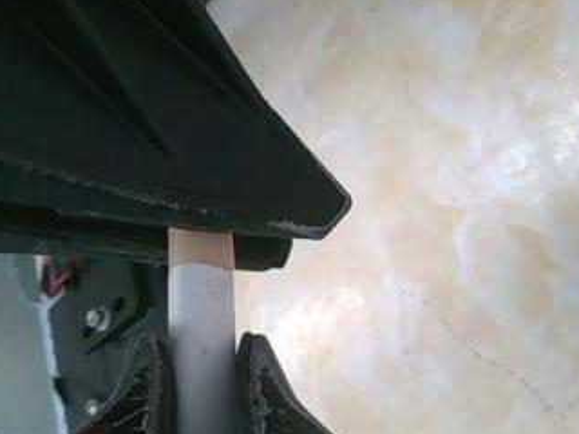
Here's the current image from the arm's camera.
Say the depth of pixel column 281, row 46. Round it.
35 centimetres

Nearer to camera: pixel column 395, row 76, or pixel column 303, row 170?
pixel column 303, row 170

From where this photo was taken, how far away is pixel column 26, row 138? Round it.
13 centimetres

